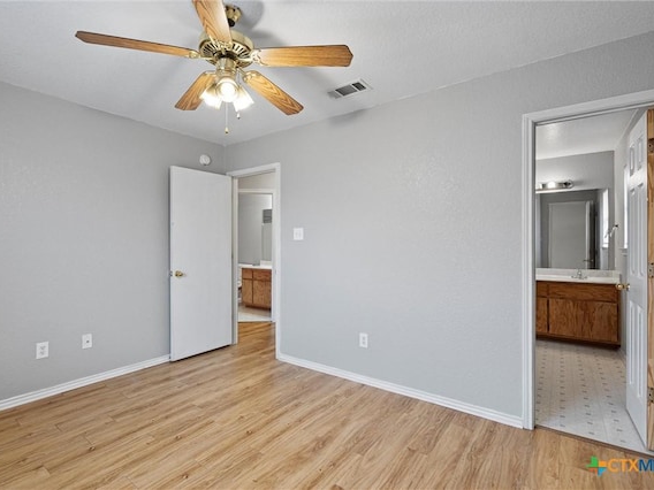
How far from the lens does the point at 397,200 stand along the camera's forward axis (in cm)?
292

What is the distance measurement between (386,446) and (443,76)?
8.31 ft

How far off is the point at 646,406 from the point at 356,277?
2.04 meters

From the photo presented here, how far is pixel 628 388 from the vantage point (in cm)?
261

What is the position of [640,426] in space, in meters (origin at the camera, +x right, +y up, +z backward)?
(1.97, -1.14, -2.25)

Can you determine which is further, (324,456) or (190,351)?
(190,351)

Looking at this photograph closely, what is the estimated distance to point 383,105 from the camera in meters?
2.99

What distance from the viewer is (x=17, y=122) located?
8.52 ft

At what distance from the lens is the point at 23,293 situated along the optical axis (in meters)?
2.63

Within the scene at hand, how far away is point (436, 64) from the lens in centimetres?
238

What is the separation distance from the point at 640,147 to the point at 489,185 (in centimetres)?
90

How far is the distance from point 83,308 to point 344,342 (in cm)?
233

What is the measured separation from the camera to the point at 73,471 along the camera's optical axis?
1861 mm

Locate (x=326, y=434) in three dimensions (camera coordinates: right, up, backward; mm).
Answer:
(-6, -1237, -2268)

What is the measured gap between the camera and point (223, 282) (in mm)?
4069

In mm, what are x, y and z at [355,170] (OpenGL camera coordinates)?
(253, 673, -3168)

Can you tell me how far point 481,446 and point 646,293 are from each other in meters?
1.34

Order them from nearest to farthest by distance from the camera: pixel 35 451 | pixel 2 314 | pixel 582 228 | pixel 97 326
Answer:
pixel 35 451 → pixel 2 314 → pixel 97 326 → pixel 582 228

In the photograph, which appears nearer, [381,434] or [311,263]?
[381,434]

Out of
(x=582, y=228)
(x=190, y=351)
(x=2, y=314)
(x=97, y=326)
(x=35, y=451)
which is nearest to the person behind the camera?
(x=35, y=451)

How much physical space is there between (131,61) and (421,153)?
2169 mm

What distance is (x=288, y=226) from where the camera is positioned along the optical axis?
3.65m

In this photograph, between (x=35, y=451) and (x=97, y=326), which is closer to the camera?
(x=35, y=451)
